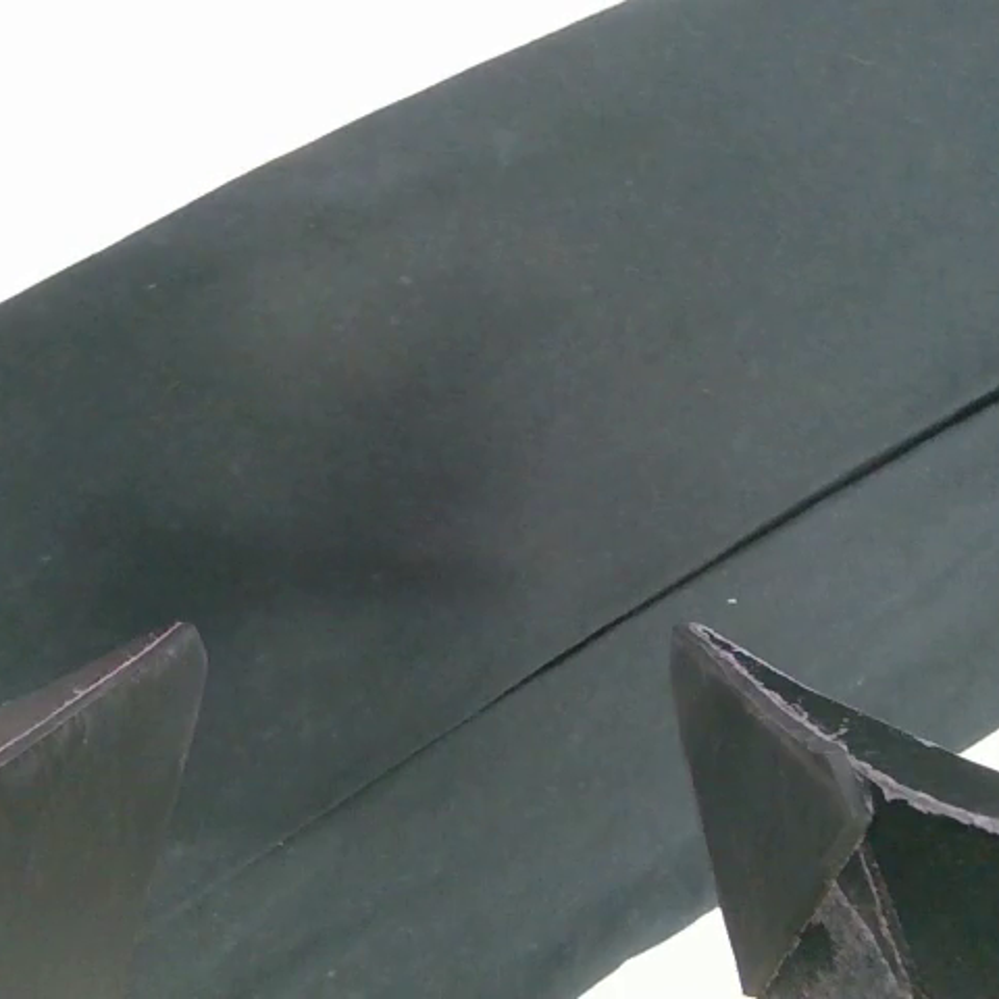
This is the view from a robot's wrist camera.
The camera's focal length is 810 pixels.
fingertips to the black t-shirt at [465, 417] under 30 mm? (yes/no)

no

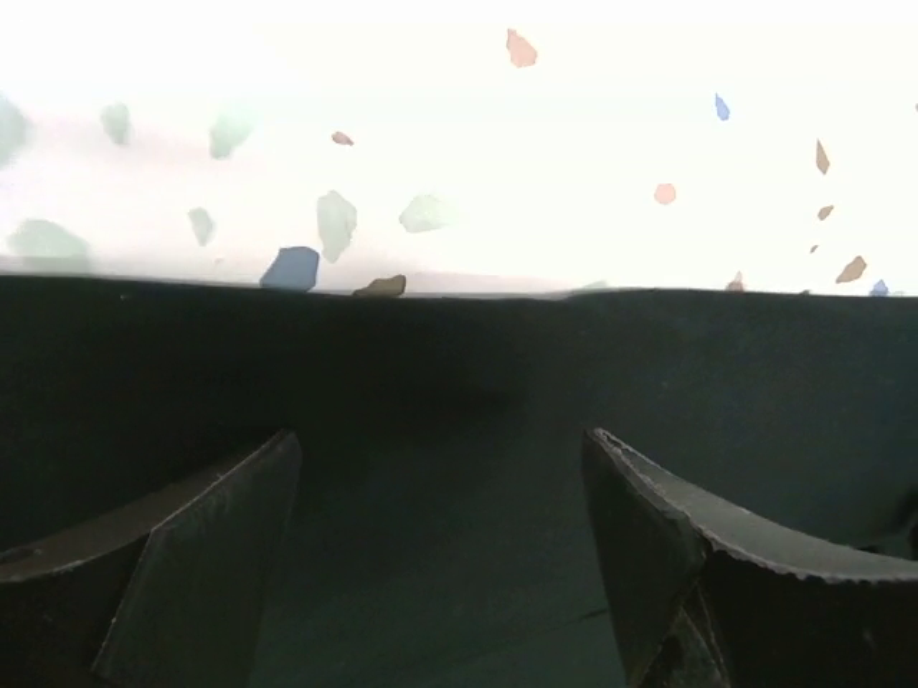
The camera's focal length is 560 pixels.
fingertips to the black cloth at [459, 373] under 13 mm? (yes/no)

no

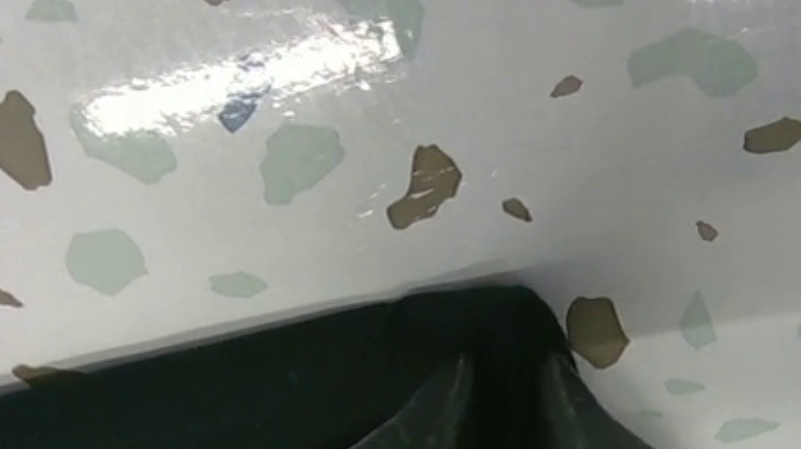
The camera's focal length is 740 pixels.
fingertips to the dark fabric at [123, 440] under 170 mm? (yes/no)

yes

